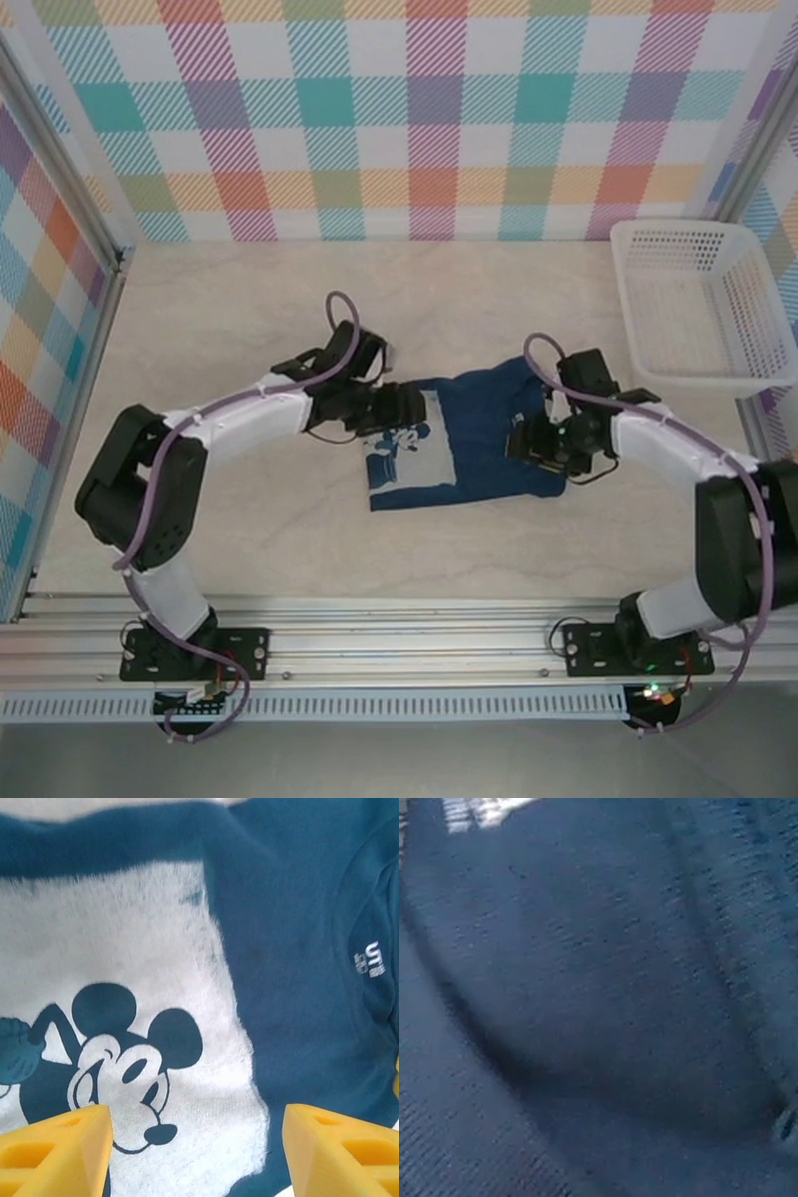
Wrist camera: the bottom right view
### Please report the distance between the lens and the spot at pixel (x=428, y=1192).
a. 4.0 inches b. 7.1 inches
a

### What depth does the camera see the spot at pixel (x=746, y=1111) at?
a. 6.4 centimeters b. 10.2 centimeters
b

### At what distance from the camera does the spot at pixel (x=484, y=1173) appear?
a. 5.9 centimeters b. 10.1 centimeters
b

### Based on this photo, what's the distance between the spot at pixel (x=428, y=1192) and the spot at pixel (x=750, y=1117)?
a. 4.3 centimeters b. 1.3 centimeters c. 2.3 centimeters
a

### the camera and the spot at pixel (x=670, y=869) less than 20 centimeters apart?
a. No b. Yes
b

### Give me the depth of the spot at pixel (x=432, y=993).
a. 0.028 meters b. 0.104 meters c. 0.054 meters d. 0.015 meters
b

